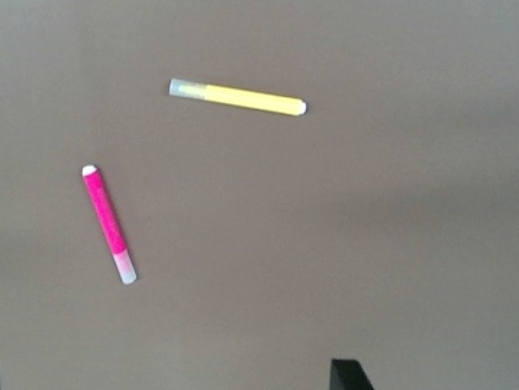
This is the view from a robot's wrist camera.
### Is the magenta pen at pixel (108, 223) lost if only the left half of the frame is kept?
No

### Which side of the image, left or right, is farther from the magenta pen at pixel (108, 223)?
Right

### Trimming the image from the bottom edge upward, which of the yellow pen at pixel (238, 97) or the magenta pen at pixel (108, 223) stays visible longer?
The yellow pen

